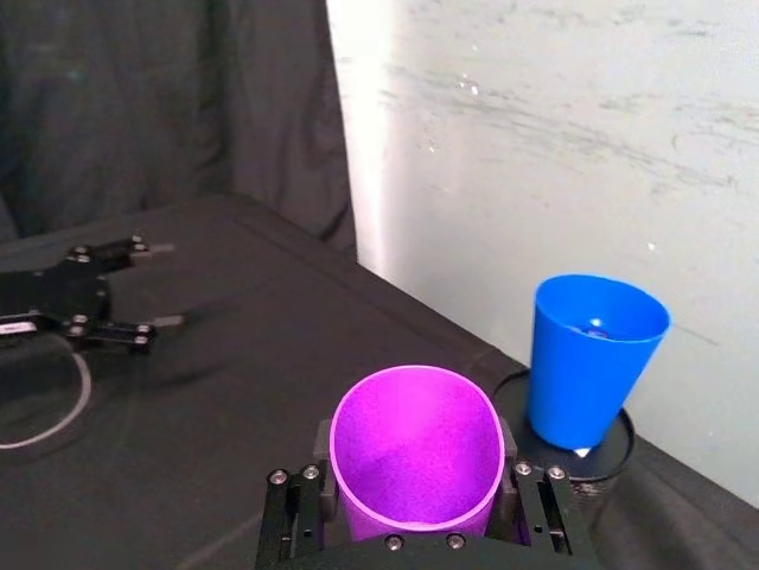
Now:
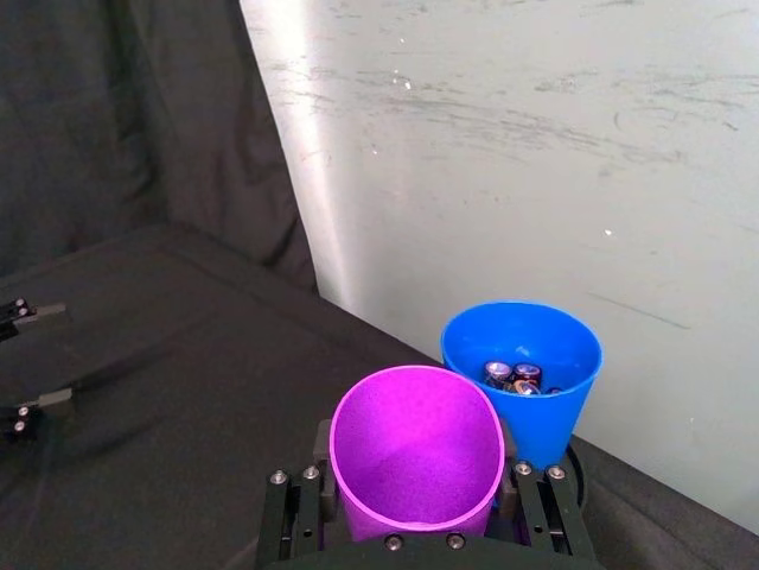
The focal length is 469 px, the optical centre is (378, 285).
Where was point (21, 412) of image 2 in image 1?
[141, 329]
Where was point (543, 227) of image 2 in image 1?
[589, 236]
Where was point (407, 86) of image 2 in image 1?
[474, 90]
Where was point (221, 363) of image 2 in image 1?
[286, 321]
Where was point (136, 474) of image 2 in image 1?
[216, 403]
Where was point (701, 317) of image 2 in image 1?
[732, 335]
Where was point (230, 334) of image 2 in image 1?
[294, 297]
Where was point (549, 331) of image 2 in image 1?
[620, 303]
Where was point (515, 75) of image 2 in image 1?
[581, 91]
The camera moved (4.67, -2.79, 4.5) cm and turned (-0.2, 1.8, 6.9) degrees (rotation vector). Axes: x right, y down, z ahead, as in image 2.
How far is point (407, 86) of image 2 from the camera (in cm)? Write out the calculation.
Same point in image 1: (474, 90)
Lens distortion: small
Without the rotation = (474, 90) rotated by (0.2, -1.8, -6.9) degrees = (435, 80)
Shift in x = 435 − 407 = 28 px
Pixels from centre = 435 − 378 = 57 px
Depth = (focal length × move right − pixels from centre × move ahead) ÷ shift = (469 × 4.67 − 57 × 4.5) ÷ 28 = (2190.23 − 256.5) ÷ 28 = 1933.73 ÷ 28 = 69.1 cm
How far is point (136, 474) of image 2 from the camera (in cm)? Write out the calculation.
Same point in image 1: (216, 403)
Lens distortion: small
Without the rotation = (216, 403) rotated by (0.2, -1.8, -6.9) degrees = (215, 422)
Shift in x = 215 − 136 = 79 px
Pixels from centre = 215 − 378 = -163 px
Depth = (focal length × move right − pixels from centre × move ahead) ÷ shift = (469 × 4.67 − (-163) × 4.5) ÷ 79 = (2190.23 − (-733.5)) ÷ 79 = 2923.73 ÷ 79 = 37.0 cm
